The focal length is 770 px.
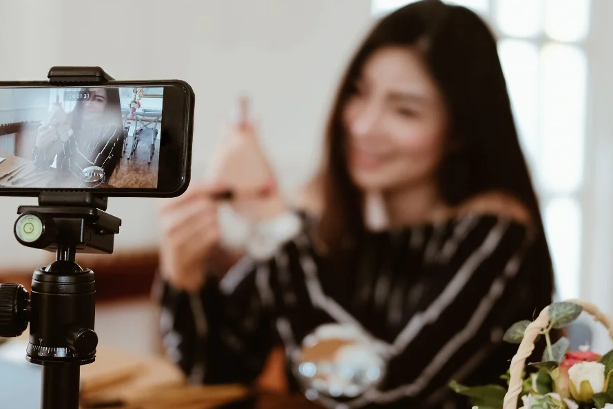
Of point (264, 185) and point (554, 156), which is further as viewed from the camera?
point (554, 156)

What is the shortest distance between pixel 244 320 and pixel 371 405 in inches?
14.9

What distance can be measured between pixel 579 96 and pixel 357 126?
8.97 feet

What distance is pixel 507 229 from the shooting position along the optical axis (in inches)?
48.5

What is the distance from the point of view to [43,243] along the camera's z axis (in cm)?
42

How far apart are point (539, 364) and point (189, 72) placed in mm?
2385

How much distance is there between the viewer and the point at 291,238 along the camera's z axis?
149 centimetres

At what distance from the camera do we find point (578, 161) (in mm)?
3793

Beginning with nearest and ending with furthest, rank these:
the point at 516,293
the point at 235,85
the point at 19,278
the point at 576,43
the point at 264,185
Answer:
the point at 516,293, the point at 264,185, the point at 19,278, the point at 235,85, the point at 576,43

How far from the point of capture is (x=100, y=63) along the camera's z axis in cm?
248

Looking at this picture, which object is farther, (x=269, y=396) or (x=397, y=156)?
(x=397, y=156)

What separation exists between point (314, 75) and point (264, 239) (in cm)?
152

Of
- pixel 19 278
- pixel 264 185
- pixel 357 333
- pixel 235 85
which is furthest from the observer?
pixel 235 85

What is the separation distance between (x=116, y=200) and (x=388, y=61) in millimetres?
1506

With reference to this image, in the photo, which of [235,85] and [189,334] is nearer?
[189,334]

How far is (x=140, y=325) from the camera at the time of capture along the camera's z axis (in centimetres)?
265

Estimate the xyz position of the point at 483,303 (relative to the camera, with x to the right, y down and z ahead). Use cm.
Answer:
(28, 16, 122)

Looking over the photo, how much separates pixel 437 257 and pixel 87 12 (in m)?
1.61

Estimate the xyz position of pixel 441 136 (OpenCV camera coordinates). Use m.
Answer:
(0.23, -0.11, 1.28)

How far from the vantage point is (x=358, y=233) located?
1.45 m

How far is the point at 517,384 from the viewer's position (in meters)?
0.43

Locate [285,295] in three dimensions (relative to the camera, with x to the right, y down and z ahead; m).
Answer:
(-0.04, 0.17, 1.46)

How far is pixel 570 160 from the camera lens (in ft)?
12.4
